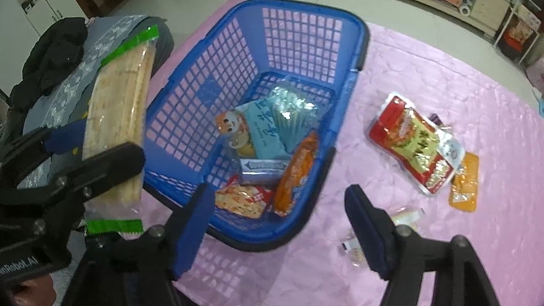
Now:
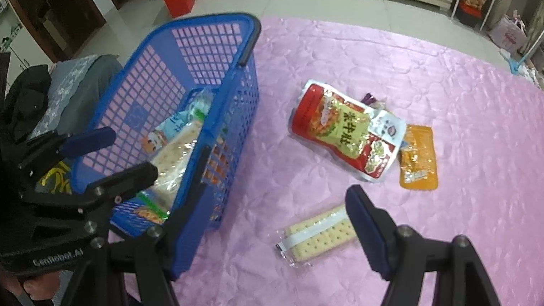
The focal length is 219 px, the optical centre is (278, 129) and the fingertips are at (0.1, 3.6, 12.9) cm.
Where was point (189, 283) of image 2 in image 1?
[242, 274]
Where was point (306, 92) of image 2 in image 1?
[389, 103]
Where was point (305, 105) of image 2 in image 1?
[387, 115]
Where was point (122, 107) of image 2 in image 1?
[197, 79]
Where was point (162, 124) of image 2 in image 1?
[245, 107]
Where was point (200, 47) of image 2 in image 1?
[290, 32]
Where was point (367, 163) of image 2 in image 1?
[429, 179]
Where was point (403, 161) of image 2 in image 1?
[454, 182]
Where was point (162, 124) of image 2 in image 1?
[244, 107]
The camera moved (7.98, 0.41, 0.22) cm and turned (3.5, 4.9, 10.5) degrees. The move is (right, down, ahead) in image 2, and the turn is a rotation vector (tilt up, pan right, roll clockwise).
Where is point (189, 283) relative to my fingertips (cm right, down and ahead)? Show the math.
In image 1: (242, 274)
Lens distortion: too large to triangulate
Estimated depth: about 20.1 cm
Right of the camera: about -10.8 cm
Down from the camera: about 18.7 cm
Offset = (right, down, depth) - fingertips = (-10.8, 18.7, 20.1) - (0.1, 3.6, 12.9) = (-10.9, 15.1, 7.2) cm
Would closing now pinch that exact spot? no
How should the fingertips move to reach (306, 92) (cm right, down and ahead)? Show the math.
In image 1: (389, 103)
Lens distortion: too large to triangulate
Estimated depth: about 26.8 cm
Right of the camera = (x - centre x) * depth / focal length = (306 - 278) * 26.8 / 219 = 3.4 cm
Down from the camera = (y - centre y) * depth / focal length = (92 - 129) * 26.8 / 219 = -4.5 cm
Offset = (right, down, depth) - fingertips = (3.4, -4.5, 26.8) - (0.1, 3.6, 12.9) = (3.3, -8.1, 13.9) cm
Would closing now pinch that exact spot? no
